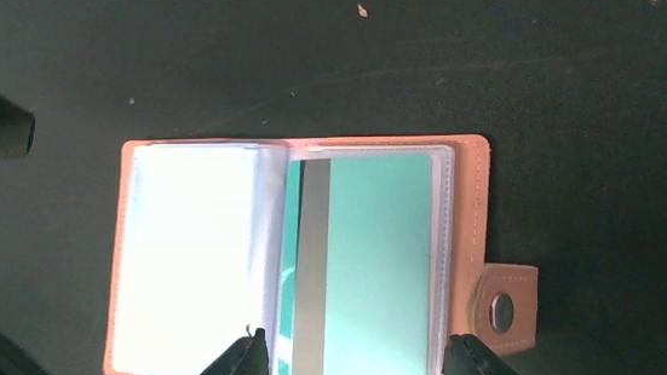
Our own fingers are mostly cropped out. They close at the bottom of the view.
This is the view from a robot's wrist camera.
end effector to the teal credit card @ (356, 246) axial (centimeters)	7
